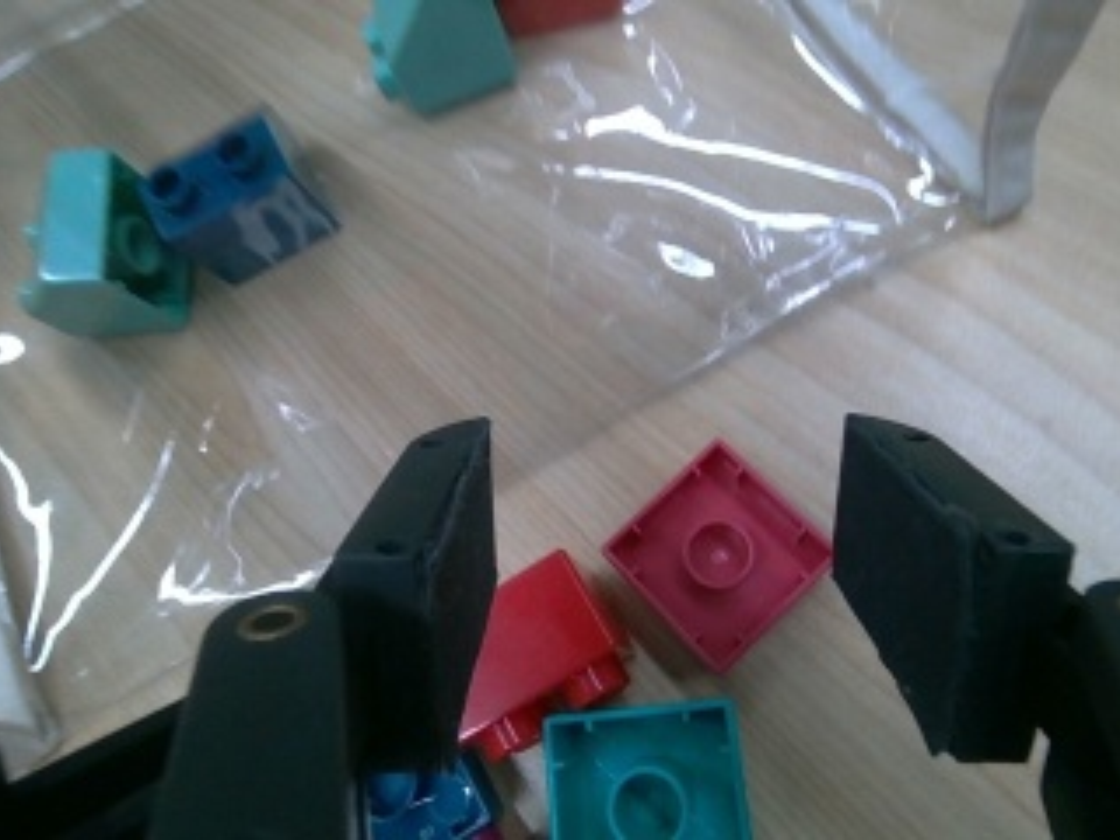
Prompt: Does the width of the dark blue brick located at x=239, y=194 exceed 1.5 centimeters?
Response: yes

Prompt: Which one's nearer, the red brick located at x=551, y=649 or the mint brick located at x=92, y=246?
Response: the red brick

Prompt: how far apart the teal brick located at x=645, y=775 and the crimson square brick located at x=719, y=554
Response: 4.1 centimeters

Prompt: I'm wondering how far the dark blue brick located at x=239, y=194 is from the mint brick located at x=92, y=246.
Response: 3.3 centimeters

Prompt: Can you tell how far the crimson square brick located at x=719, y=554 is from the camera?
Response: 14.5 centimeters

